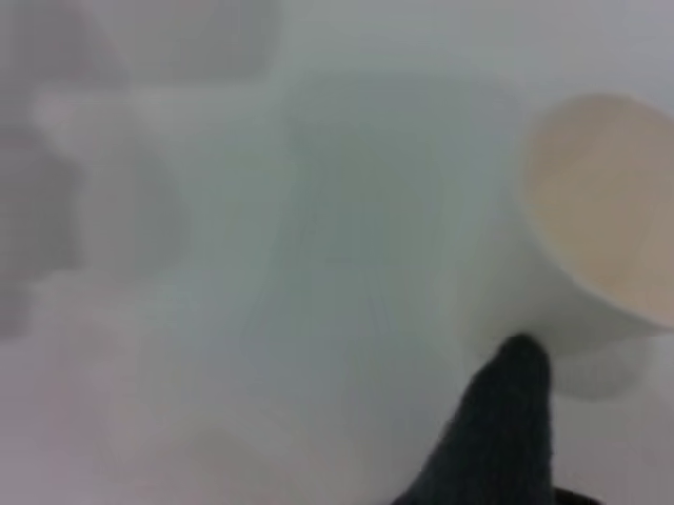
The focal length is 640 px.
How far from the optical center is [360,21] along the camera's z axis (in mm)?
288

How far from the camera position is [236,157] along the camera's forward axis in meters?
0.249

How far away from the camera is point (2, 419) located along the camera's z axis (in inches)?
7.75

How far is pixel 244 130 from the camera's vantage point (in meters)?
0.254

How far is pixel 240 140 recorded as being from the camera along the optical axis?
0.252 m
